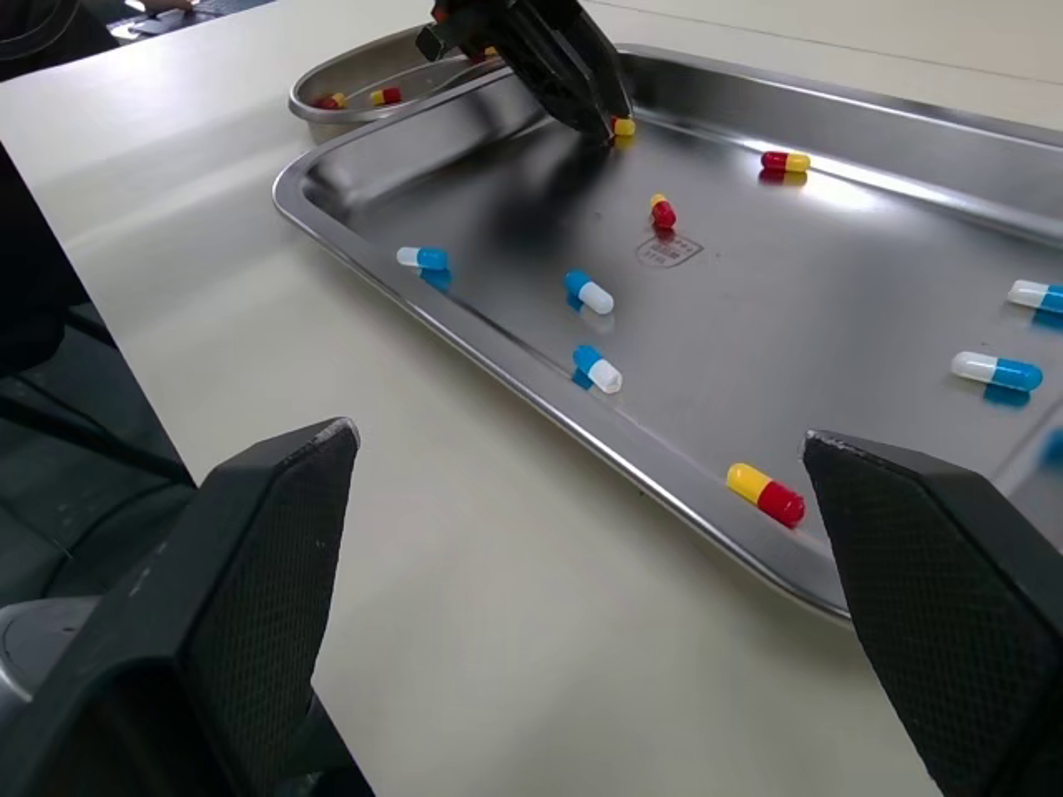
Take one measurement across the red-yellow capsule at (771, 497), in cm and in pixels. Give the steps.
Actual size ~ 2.0 cm
Edge pixels: (730, 471), (803, 517)
Size in the image = sqrt((803 - 730)**2 + (517 - 471)**2) = 86 px
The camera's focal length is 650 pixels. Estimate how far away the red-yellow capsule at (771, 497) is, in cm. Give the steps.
Depth = focal length * actual size / size in the image = 650 * 2.0 / 86 = 15.1 cm
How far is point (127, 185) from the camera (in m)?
0.358
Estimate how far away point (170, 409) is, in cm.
21.9
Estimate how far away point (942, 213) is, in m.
0.245
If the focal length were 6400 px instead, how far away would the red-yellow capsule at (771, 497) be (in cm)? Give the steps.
Depth = focal length * actual size / size in the image = 6400 * 2.0 / 86 = 148.8 cm
